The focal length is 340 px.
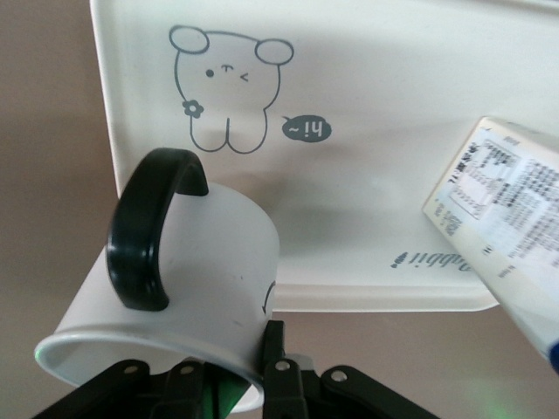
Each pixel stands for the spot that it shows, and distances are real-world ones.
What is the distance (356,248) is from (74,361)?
0.181 m

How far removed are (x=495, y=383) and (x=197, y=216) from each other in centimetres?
42.2

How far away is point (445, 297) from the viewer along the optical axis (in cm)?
28.6

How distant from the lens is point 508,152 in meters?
0.183

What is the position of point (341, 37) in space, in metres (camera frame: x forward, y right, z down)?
(0.166, 0.029, -0.087)

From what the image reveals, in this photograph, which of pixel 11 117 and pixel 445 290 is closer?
pixel 11 117

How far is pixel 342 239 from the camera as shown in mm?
240

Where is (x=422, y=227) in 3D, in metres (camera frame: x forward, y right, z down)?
(0.243, 0.101, 0.010)

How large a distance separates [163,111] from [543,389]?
0.525m

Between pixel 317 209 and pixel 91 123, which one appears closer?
pixel 91 123

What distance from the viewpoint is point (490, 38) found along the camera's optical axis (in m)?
0.174

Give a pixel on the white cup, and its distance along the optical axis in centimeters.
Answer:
(210, 262), 13.6 centimeters

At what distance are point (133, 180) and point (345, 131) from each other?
12.5 centimetres

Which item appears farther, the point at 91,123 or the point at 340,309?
the point at 340,309

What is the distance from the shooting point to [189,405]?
0.089 m

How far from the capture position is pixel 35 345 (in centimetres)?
26.5

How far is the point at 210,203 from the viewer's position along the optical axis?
0.158 m

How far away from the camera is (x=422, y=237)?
24.9cm
